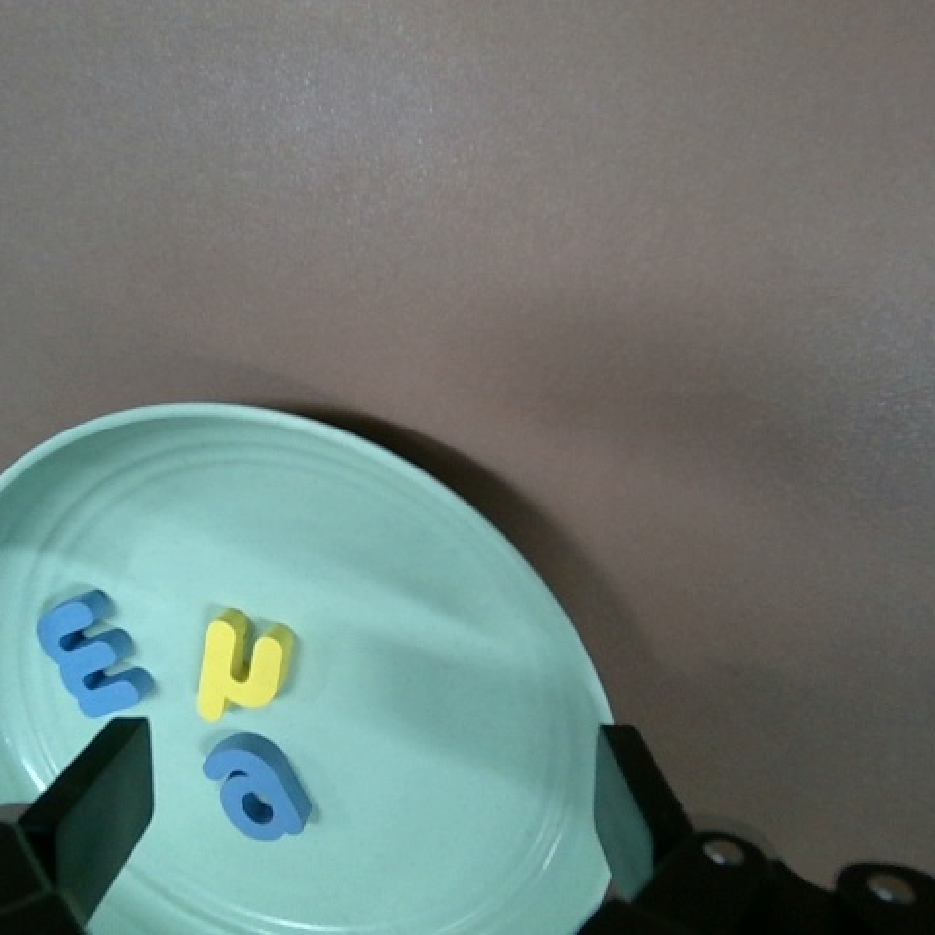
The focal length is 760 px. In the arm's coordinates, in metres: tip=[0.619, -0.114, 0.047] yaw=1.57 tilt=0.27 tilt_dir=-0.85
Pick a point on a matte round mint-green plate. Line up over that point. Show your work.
Matte round mint-green plate: pixel (437, 715)
Spot straight below the gripper: (418, 658)
Error right in the picture ≈ 0.005 m
Error up in the picture ≈ -0.018 m
Picture right, in the arm's axes = (cos(yaw), sin(yaw)) = (cos(1.57), sin(1.57)) = (0.001, 1.000)
Picture up, in the arm's axes = (-sin(yaw), cos(yaw)) = (-1.000, 0.001)
Move = error right * picture right + error up * picture up = 0.005 * (0.001, 1.000) + (-0.018) * (-1.000, 0.001) = (0.018, 0.005) m
Target = tip + move = (0.619, -0.114) + (0.018, 0.005) = (0.637, -0.109) m
Distance to move = sqrt(0.018^2 + 0.005^2) = 0.019 m
Lined up before moving (within 0.02 m)? 0.019 < 0.02, so yes
